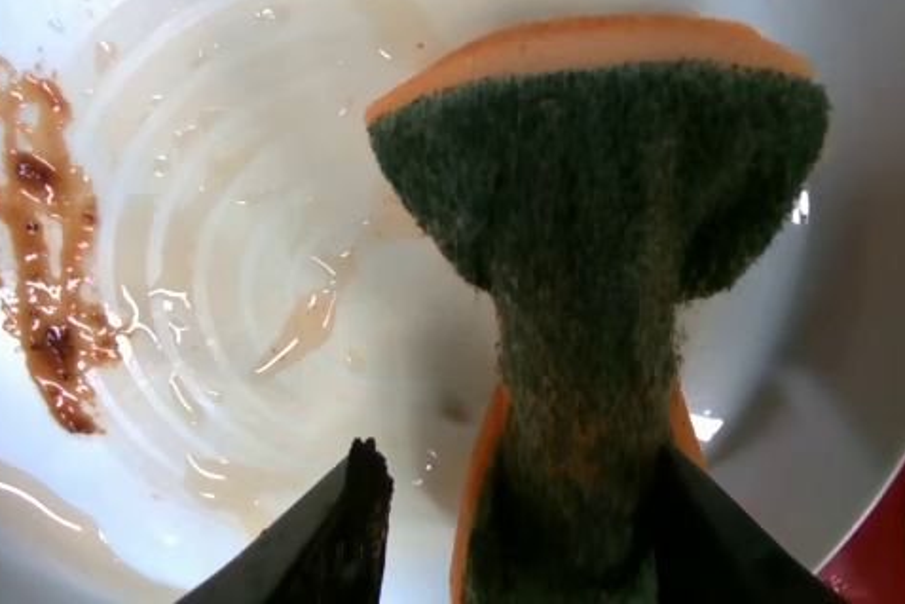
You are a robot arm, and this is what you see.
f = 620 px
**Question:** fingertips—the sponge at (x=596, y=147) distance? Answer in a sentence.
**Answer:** The sponge at (x=596, y=147) sits 56 mm from the gripper's fingertips.

